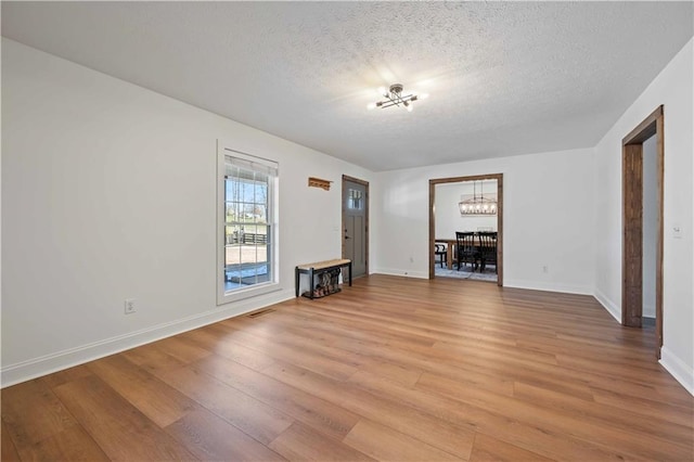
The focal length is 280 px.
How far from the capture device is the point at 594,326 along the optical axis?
10.4 feet

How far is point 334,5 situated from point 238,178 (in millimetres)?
2527

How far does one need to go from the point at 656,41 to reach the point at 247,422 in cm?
367

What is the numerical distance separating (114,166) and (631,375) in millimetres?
4535

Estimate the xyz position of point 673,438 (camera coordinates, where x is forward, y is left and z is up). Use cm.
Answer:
(150, -172, -109)

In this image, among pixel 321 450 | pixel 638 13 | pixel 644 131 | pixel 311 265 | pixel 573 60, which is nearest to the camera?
pixel 321 450

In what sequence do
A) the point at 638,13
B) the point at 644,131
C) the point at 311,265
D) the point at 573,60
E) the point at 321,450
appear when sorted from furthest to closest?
the point at 311,265, the point at 644,131, the point at 573,60, the point at 638,13, the point at 321,450

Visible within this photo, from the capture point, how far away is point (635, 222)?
3.15 meters

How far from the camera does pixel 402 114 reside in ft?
11.0

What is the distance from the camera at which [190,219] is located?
10.2ft

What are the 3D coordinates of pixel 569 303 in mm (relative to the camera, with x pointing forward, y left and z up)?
(4188, -3275, -1060)

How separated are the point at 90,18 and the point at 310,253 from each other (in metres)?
3.66

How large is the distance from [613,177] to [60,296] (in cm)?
607

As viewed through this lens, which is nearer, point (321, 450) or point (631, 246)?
point (321, 450)

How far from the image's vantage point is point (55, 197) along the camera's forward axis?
223 centimetres

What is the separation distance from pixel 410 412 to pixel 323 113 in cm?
299

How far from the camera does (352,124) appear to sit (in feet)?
12.0

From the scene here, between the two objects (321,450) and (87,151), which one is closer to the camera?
(321,450)

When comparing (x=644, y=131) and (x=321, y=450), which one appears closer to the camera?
(x=321, y=450)

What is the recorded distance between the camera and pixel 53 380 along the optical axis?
6.88 feet

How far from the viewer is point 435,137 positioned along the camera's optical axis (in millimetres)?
4207

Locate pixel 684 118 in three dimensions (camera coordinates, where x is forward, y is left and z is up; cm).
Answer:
(204, -242, 81)

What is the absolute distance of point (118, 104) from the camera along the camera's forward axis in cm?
257
